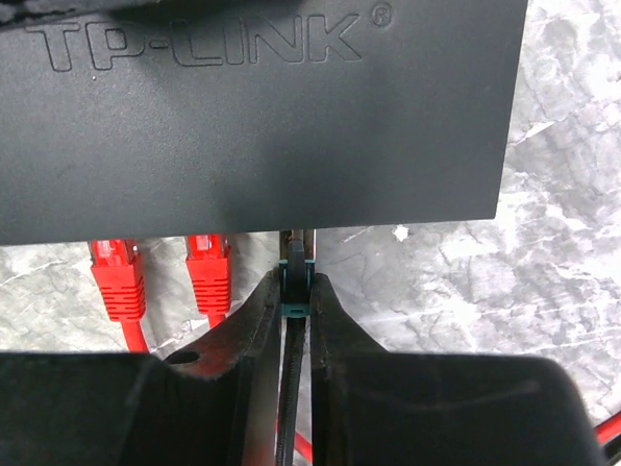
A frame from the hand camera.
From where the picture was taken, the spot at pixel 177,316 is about 15.5 centimetres away.
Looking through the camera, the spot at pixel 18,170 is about 10.4 centimetres away.
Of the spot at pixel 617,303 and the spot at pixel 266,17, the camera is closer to the spot at pixel 266,17.
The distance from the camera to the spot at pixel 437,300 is 16.0 centimetres.
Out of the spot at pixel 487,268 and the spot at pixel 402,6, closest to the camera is the spot at pixel 402,6.
